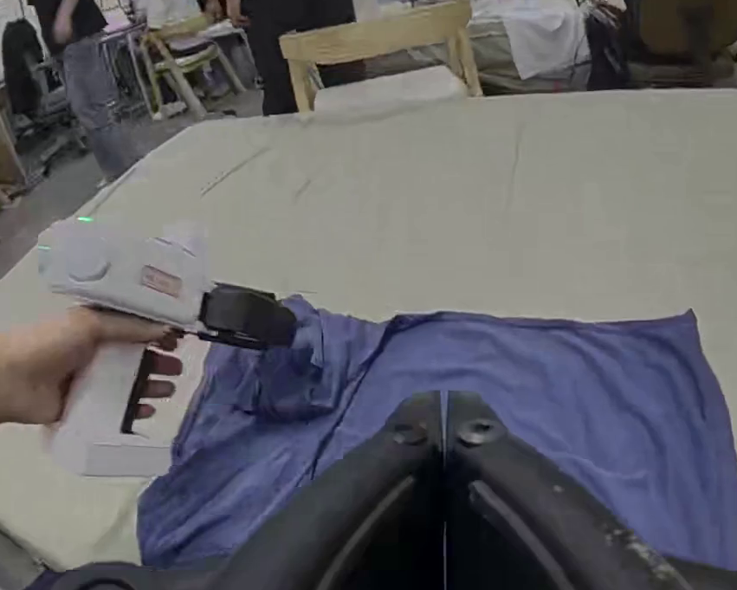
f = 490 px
### The surface at (374, 87) nearer to the lens than the surface at (540, 299)? Return a boolean.
false

### The surface at (735, 317) nearer to the lens than the surface at (428, 18)? Return a boolean.
true

### The surface at (410, 158) nearer to the lens than the surface at (696, 483)? Return a boolean.
false

### Compute the depth of the surface at (668, 478) in camera coordinates. Measure in centimetres. A rough figure will do.
about 36 cm

